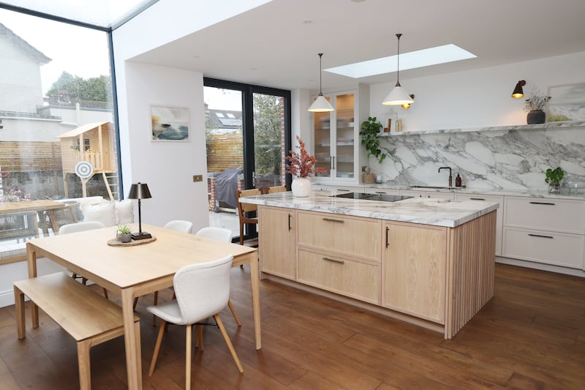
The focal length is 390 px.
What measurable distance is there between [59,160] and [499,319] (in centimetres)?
465

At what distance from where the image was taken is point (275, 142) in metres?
6.60

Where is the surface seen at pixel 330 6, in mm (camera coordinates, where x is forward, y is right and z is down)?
(2967, 295, -1445)

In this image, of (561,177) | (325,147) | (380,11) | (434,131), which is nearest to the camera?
(380,11)

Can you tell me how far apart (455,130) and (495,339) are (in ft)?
10.7

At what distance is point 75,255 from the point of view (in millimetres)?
2713

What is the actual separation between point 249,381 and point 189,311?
0.61 meters

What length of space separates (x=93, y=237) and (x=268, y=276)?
6.05 feet

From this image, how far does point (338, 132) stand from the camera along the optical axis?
6539 millimetres

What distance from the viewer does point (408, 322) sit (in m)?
3.20

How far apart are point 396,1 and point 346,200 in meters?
1.85

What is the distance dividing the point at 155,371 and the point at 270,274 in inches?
73.2

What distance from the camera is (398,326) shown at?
3.14 metres

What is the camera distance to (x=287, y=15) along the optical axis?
10.3ft

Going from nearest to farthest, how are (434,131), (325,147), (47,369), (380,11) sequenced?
(47,369), (380,11), (434,131), (325,147)

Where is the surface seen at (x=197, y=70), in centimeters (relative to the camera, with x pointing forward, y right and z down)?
(507, -125, -163)

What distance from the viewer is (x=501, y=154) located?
5.23 metres

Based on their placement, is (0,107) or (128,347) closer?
(128,347)

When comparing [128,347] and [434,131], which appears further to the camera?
[434,131]

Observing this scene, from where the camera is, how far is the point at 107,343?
2963 millimetres

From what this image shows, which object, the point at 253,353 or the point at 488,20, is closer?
the point at 253,353

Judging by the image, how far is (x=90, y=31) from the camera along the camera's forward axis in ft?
14.8

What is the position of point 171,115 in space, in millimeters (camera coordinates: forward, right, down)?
(4863, -1525, -995)
